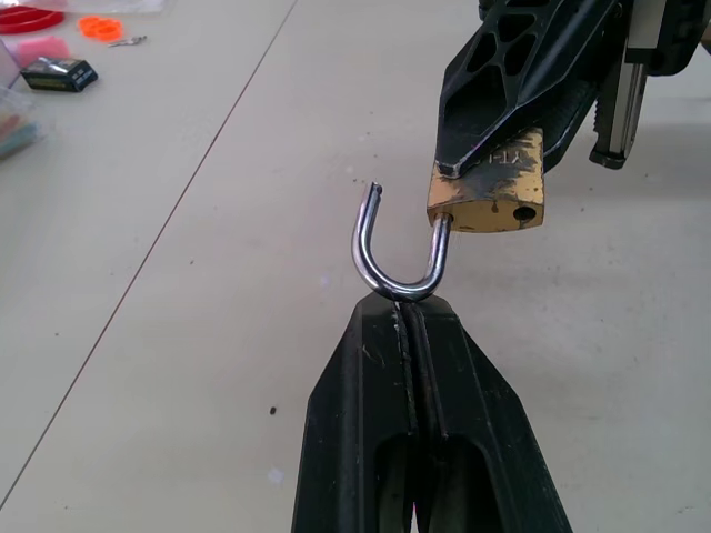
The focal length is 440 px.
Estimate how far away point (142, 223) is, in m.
0.261
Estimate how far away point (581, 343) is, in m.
0.199
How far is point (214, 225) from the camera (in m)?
0.257
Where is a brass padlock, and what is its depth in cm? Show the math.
Pixel: (489, 199)
Endpoints: (430, 182), (542, 179)
Size in pixels = √((542 − 430)² + (182 − 179)²) = 112 px
Actual size ≈ 2.4 cm
Distance = focal length × actual size / size in pixels = 440 × 2.4 / 112 = 9.4 cm
